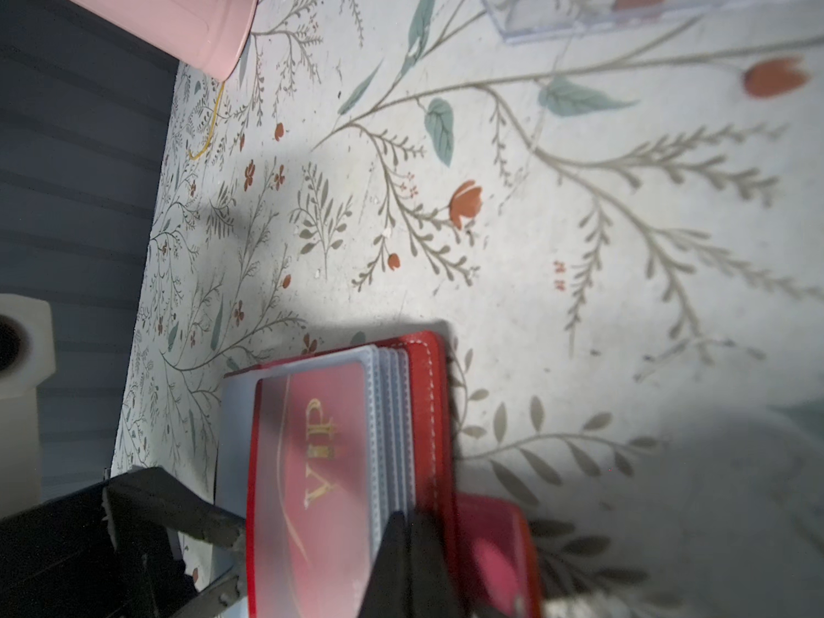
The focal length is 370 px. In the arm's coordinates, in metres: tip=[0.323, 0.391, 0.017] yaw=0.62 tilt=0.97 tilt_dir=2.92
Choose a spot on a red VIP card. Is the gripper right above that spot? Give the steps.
Red VIP card: at (308, 512)
Going straight down, the gripper lands at: (434, 529)
Error right in the image ≈ -0.028 m
Error up in the image ≈ 0.003 m
Image right, in the arm's axes = (cos(yaw), sin(yaw)) = (cos(0.62), sin(0.62)) = (0.814, 0.581)
Image up, in the arm's axes = (-sin(yaw), cos(yaw)) = (-0.581, 0.814)
Move = error right × image right + error up × image up = -0.028 × (0.814, 0.581) + 0.003 × (-0.581, 0.814) = (-0.025, -0.014) m
New position = tip + move = (0.323, 0.391) + (-0.025, -0.014) = (0.298, 0.377) m
Length of the move = √((-0.025)² + (-0.014)²) = 0.029 m
Lined up (within 0.02 m)? 0.029 ≥ 0.02, so no
